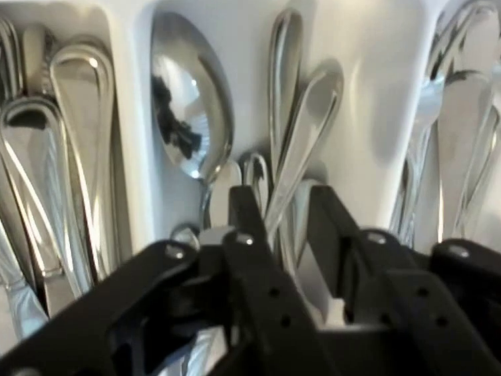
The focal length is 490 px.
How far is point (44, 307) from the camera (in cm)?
23.5
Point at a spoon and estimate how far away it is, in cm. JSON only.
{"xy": [193, 112], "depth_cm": 19.8}
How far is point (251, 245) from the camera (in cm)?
12.6
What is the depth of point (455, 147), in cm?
21.0
